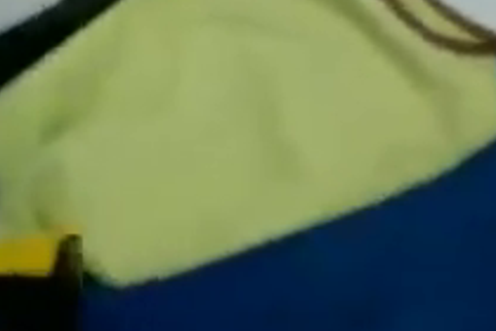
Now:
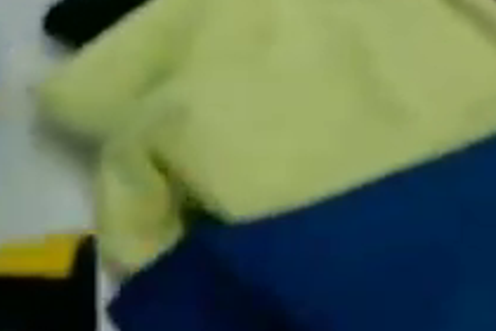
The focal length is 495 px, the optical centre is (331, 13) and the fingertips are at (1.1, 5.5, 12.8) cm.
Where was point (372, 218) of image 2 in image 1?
[258, 285]
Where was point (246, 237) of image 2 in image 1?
[131, 301]
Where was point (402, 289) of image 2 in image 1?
out of view
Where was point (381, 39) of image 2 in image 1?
[293, 82]
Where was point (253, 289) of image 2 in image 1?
out of view
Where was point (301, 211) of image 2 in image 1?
[188, 275]
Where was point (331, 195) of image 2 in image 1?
[222, 257]
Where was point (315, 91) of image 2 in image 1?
[218, 141]
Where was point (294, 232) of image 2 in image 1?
[179, 297]
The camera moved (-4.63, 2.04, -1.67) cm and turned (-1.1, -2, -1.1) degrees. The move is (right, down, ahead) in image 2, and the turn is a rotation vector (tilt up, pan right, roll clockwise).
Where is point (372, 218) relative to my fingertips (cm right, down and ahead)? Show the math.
Match in image 1: (258, 285)
Lens distortion: too large to triangulate
Estimated depth ≈ 20.5 cm
Right of the camera ≈ 1.8 cm
Down from the camera ≈ 9.1 cm
Offset = (right, down, depth) - fingertips = (1.8, 9.1, 20.5) - (1.1, 5.5, 12.8) = (0.7, 3.6, 7.7) cm
Between the fingers? no
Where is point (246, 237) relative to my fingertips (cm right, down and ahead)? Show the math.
Match in image 1: (131, 301)
Lens distortion: too large to triangulate
Estimated depth ≈ 18.3 cm
Right of the camera ≈ -3.4 cm
Down from the camera ≈ 9.0 cm
Offset = (right, down, depth) - fingertips = (-3.4, 9.0, 18.3) - (1.1, 5.5, 12.8) = (-4.5, 3.5, 5.5) cm
Between the fingers? no
